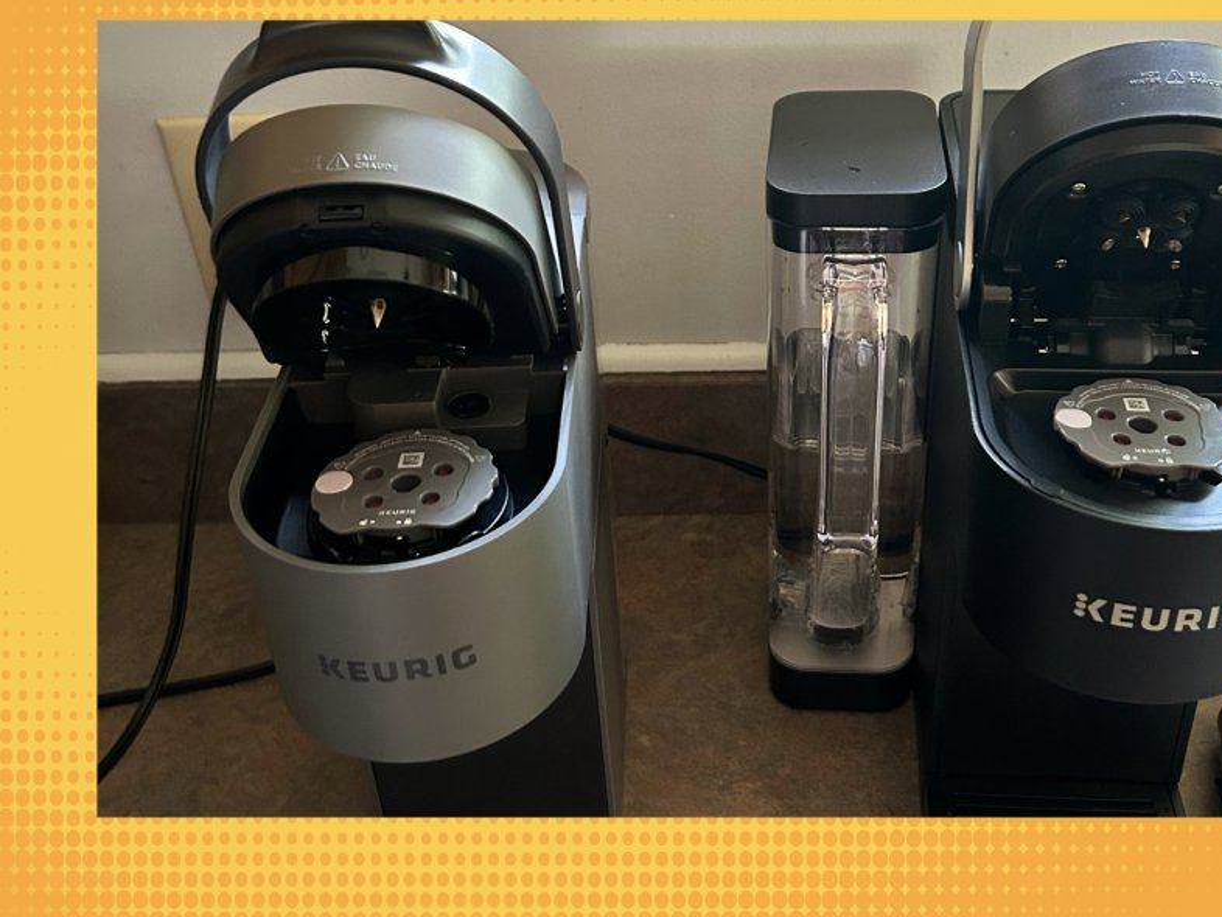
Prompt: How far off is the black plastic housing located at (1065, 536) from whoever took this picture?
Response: Approximately 737 millimetres

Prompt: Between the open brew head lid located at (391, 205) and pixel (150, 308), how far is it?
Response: Approximately 406 millimetres

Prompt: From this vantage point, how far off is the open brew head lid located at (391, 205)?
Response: Approximately 710 millimetres

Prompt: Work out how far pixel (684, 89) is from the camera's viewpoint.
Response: Approximately 984 millimetres

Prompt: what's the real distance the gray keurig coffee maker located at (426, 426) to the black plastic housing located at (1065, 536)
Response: Approximately 259 millimetres

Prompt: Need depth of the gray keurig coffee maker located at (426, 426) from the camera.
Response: Approximately 775 millimetres

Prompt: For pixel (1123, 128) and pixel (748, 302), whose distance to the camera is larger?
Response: Pixel (748, 302)

